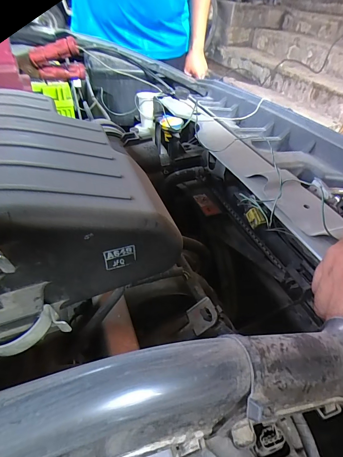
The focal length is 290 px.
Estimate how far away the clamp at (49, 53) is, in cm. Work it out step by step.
Endpoints: (17, 64), (83, 64)
Physical size ≈ 10.3 cm
Size in pixels = 83 − 17 = 66 px
Depth = focal length × physical size / size in pixels = 290 × 10.3 / 66 = 45.3 cm
